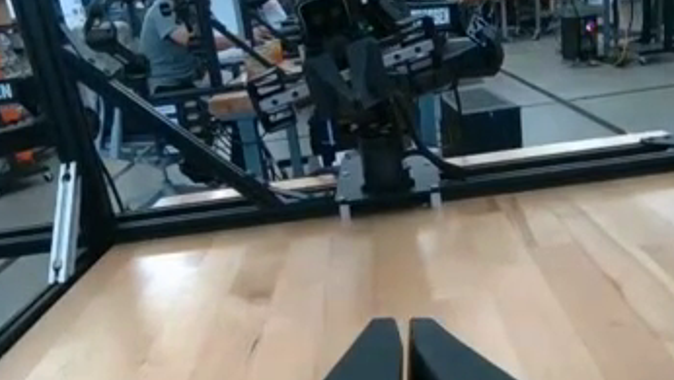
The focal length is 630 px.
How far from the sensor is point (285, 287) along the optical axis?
0.59m

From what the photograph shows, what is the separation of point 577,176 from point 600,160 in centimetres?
3.8

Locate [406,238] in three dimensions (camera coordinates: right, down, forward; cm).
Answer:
(7.2, 5.1, 65.7)

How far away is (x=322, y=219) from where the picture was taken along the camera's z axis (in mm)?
763

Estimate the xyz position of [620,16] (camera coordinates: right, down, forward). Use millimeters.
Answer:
(2352, -1431, 5292)

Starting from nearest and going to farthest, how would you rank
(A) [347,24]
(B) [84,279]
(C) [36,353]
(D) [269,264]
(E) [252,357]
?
(E) [252,357] → (C) [36,353] → (A) [347,24] → (D) [269,264] → (B) [84,279]

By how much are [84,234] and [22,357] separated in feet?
0.83

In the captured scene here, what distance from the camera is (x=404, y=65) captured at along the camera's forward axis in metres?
0.61

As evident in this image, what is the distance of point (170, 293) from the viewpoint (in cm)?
61.9

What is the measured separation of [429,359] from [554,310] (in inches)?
16.33

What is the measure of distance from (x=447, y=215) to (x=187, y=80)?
7.080ft

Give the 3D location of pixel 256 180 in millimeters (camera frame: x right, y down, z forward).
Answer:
(-97, -11, 765)

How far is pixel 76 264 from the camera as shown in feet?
2.40

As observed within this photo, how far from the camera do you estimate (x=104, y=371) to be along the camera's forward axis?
0.49 metres

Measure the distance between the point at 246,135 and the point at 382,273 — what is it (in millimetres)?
1566

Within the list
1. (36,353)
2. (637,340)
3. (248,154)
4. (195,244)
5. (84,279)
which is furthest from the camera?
(248,154)

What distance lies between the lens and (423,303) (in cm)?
51.6

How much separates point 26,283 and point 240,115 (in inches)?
49.91

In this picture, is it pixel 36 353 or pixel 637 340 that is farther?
pixel 36 353

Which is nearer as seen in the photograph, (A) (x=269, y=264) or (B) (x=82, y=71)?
(A) (x=269, y=264)

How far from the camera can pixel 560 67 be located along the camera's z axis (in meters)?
5.46

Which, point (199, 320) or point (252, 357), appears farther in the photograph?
point (199, 320)

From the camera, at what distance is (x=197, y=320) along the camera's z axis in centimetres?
55.1
